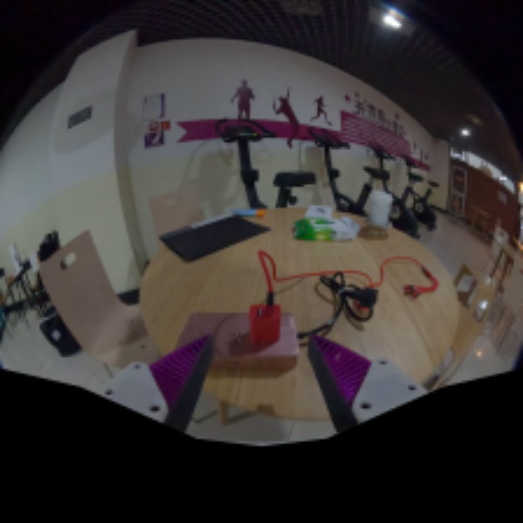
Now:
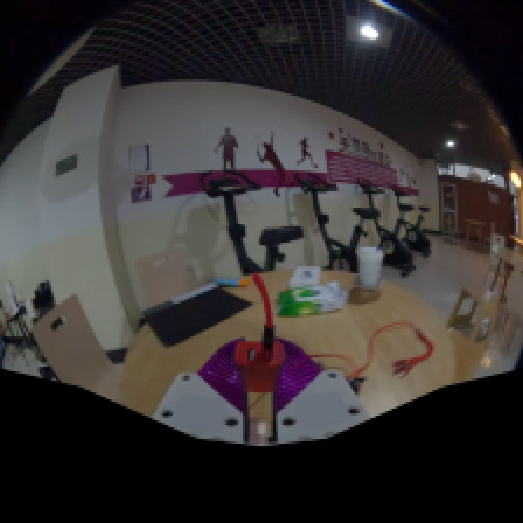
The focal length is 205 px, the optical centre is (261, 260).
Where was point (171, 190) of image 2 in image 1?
[185, 135]
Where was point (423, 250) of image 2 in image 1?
[429, 223]
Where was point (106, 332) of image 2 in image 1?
[112, 275]
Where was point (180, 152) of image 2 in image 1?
[196, 101]
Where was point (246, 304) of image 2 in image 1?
[264, 229]
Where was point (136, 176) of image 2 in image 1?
[150, 122]
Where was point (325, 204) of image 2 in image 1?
[337, 161]
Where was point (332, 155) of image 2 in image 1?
[347, 116]
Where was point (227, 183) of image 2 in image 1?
[242, 129]
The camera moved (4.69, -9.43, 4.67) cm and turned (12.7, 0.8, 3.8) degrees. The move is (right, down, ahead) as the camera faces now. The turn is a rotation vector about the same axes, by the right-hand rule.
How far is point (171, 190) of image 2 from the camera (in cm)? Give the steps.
In image 1: (185, 135)
Lens distortion: too large to triangulate
Depth by eye ≈ 176.9 cm
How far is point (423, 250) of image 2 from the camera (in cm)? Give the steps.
In image 1: (429, 223)
Lens distortion: too large to triangulate
Depth by eye ≈ 321.7 cm
